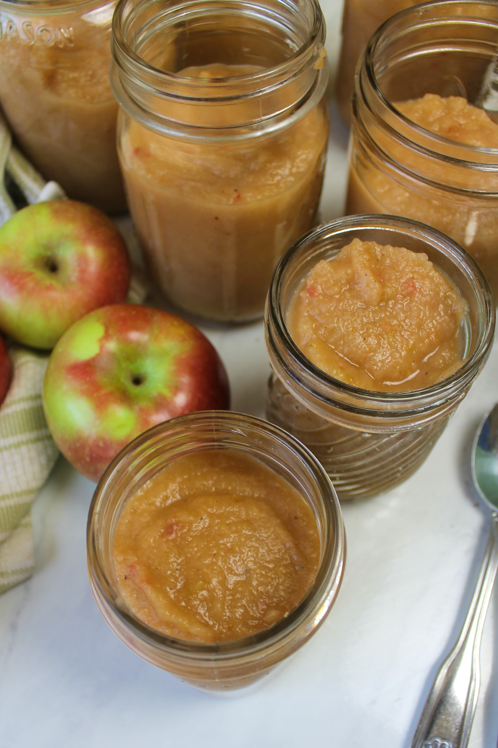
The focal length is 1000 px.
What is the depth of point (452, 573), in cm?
37.5
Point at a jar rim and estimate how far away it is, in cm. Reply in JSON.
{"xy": [266, 635], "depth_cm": 28.6}
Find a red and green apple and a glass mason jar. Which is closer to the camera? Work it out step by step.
Red and green apple: at (126, 381), depth ~ 37.4 cm
Glass mason jar: at (237, 650), depth ~ 28.5 cm
Compare the depths: 28.5 < 37.4
Closer: glass mason jar
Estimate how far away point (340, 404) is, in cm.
31.4
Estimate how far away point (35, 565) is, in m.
0.379
